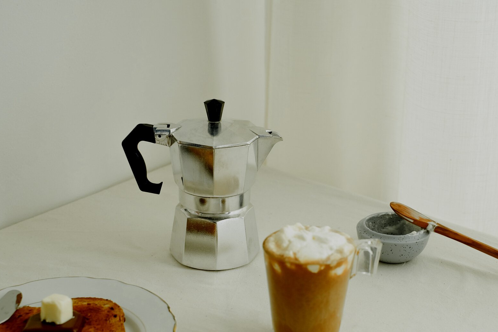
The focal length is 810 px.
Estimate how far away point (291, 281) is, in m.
0.67
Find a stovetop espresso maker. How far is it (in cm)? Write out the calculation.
Location: (208, 184)
Opposite edges: (204, 102), (224, 269)
Apparent span = √((224 − 204)² + (269 − 102)²) = 168 px
Physical span ≈ 17.0 cm
Depth = focal length × physical span / apparent span = 810 × 17.0 / 168 = 82.0 cm
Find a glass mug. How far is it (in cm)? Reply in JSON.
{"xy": [313, 296], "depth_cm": 67.6}
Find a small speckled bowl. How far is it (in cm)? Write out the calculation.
Location: (394, 236)
Opposite edges: (359, 222), (423, 249)
Apparent span = √((423 − 359)² + (249 − 222)²) = 69 px
Physical span ≈ 7.2 cm
Depth = focal length × physical span / apparent span = 810 × 7.2 / 69 = 84.5 cm
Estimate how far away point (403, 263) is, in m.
0.86
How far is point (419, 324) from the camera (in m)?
0.75
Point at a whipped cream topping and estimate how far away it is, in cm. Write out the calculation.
Location: (310, 243)
Opposite edges: (265, 240), (354, 247)
Apparent span = √((354 − 265)² + (247 − 240)²) = 89 px
Physical span ≈ 7.4 cm
Depth = focal length × physical span / apparent span = 810 × 7.4 / 89 = 67.3 cm
